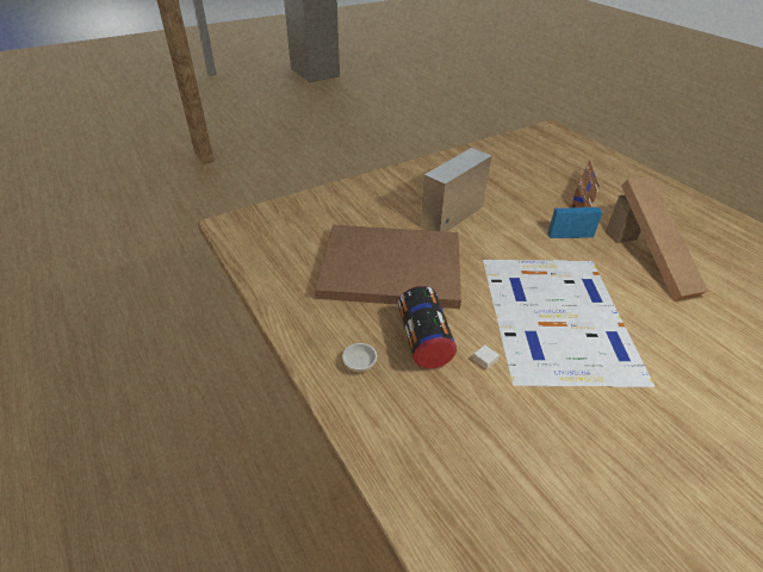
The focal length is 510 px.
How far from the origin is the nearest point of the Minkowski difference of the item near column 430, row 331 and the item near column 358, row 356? Around 0.051 metres
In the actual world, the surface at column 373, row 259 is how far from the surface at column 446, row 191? Around 0.190 metres
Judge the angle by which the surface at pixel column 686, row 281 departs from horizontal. Around 27°
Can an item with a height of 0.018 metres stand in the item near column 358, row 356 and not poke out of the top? No
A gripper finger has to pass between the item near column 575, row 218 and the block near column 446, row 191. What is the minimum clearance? Around 0.153 metres
